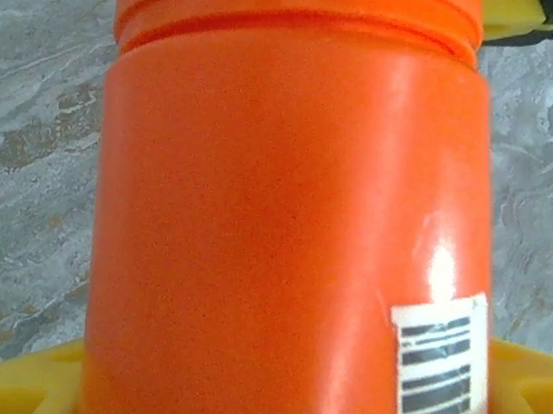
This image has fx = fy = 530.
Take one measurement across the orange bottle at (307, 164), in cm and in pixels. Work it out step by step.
Actual size ≈ 4.8 cm
Edges: (100, 158), (487, 170)
Size in the image = sqrt((487 - 100)^2 + (170 - 158)^2) = 387 px
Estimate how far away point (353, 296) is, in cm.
5.3
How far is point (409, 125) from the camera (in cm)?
5.6
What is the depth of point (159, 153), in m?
0.056
